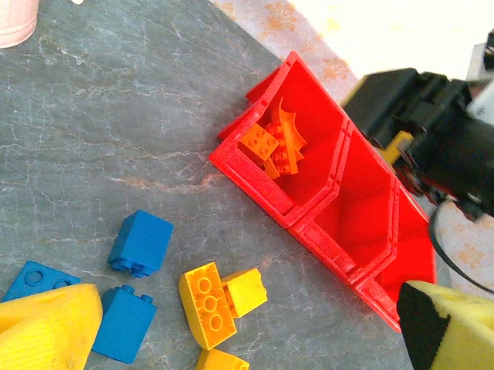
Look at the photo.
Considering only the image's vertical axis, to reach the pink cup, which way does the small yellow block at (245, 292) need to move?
Up
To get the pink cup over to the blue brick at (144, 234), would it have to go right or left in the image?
Right
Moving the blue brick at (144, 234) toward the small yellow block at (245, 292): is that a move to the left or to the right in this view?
Right
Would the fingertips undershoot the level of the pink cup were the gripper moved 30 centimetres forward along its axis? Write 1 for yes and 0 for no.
0
